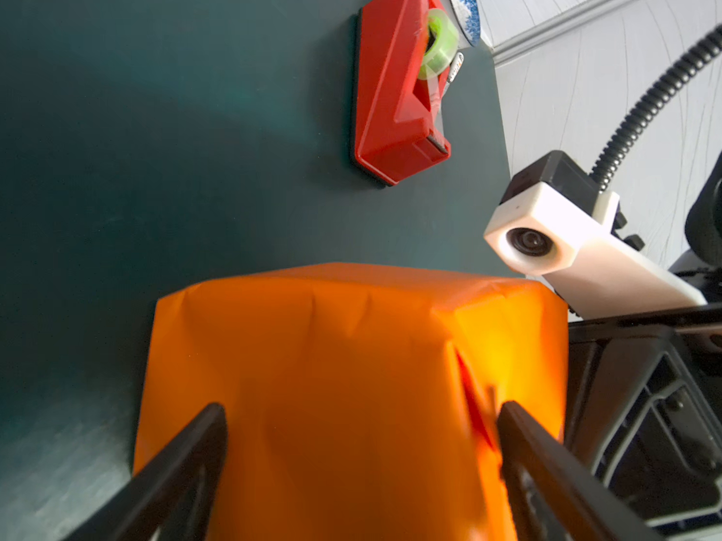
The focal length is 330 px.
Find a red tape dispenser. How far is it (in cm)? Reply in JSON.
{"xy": [395, 94], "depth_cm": 25.9}
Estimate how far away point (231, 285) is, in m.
0.121
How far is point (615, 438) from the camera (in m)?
0.124
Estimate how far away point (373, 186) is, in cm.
29.6
